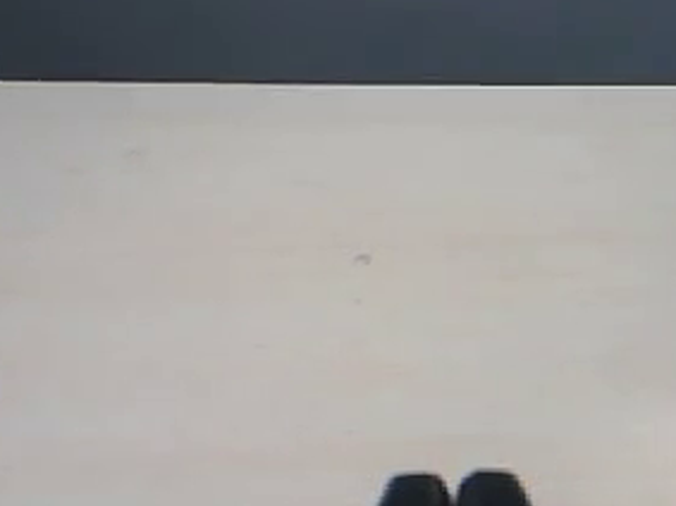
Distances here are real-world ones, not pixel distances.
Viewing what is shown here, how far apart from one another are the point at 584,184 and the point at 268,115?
187mm

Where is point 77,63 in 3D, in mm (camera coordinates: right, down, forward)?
(-219, -161, 1020)

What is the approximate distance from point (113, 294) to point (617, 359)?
0.218 metres

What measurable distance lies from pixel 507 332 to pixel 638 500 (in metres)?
0.108

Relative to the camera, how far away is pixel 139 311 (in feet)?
1.670

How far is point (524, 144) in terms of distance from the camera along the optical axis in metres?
0.636

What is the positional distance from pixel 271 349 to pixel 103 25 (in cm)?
59.5

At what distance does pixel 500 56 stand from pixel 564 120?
1.131ft

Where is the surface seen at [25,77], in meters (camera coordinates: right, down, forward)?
(-0.264, -0.149, 1.031)

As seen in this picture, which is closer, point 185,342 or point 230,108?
point 185,342

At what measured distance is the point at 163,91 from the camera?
703mm

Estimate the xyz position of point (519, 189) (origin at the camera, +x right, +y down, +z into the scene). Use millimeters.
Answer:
(92, -32, 591)

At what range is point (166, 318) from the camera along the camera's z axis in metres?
0.503

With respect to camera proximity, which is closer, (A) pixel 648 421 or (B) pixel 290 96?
(A) pixel 648 421

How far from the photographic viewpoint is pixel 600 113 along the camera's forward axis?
0.666 metres

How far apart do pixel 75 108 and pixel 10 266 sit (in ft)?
0.547

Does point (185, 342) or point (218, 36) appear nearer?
point (185, 342)

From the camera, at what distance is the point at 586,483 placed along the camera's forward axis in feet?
1.330

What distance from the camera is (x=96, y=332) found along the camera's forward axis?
1.628 ft

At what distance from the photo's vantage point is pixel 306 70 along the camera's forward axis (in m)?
1.015

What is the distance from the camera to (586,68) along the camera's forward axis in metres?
0.991

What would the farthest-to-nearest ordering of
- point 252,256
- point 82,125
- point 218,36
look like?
1. point 218,36
2. point 82,125
3. point 252,256

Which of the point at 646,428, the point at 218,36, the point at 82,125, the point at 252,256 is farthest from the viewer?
the point at 218,36
